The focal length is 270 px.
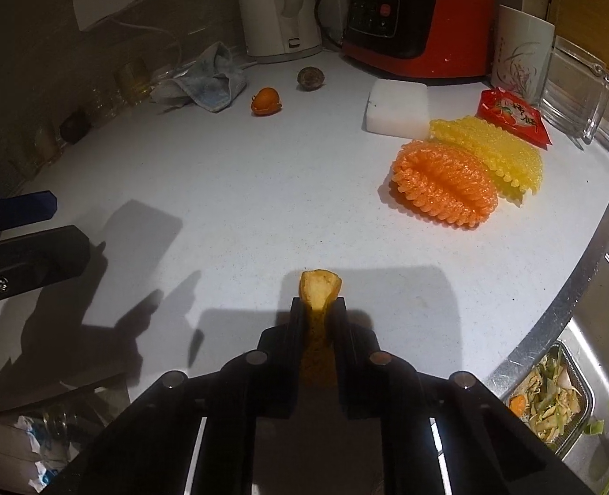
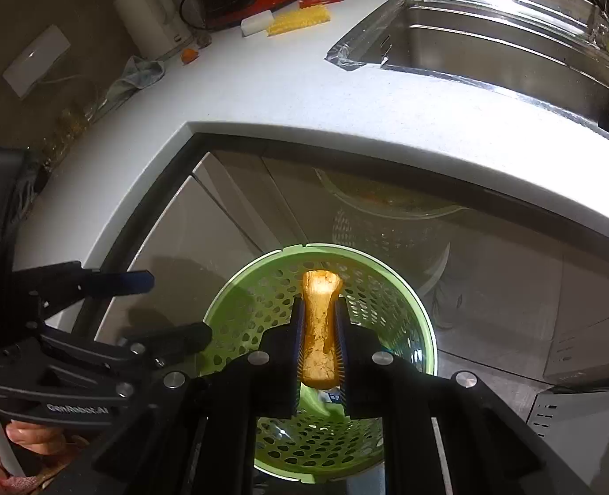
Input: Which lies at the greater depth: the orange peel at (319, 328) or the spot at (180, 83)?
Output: The spot at (180, 83), it's more distant.
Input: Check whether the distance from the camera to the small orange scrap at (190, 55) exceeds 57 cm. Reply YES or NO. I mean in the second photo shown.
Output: NO
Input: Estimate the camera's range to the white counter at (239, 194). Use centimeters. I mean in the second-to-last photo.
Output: Estimated at 20.3 cm.
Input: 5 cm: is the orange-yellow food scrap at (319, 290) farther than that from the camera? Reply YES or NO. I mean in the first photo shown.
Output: YES
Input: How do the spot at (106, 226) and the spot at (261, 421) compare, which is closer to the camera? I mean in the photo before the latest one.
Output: Going with the spot at (261, 421).
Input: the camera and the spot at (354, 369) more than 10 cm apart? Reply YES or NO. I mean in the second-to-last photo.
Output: NO
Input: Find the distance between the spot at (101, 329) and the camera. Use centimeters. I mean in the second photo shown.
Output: 22.2 cm.
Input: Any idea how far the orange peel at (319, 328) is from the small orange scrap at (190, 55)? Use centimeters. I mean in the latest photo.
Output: Roughly 51.3 cm.
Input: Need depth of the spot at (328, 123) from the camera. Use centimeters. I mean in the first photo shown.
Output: Its depth is about 24.6 cm.
